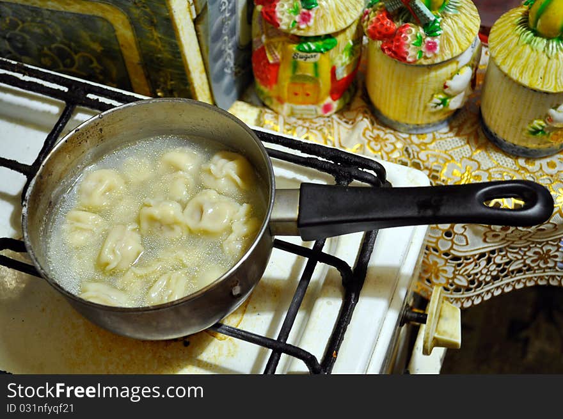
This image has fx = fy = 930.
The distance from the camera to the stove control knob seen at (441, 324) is 0.63 meters.
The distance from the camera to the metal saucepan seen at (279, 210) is 0.57 meters.
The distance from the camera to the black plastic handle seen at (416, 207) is 0.56 meters.
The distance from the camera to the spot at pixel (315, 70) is 0.82 meters.
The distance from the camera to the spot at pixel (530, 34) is 0.74 meters.
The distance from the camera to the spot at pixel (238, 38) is 0.84 meters.
